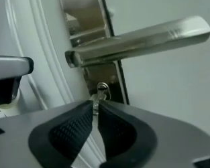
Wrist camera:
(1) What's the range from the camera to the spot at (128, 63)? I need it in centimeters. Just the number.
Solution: 14.8
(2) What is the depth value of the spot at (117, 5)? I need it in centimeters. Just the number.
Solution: 10.7
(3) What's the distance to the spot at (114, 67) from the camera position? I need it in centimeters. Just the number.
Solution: 14.7
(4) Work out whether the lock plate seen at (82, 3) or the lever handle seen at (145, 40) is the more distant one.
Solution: lock plate
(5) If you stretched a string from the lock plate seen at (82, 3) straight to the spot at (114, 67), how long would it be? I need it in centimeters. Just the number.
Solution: 10.6
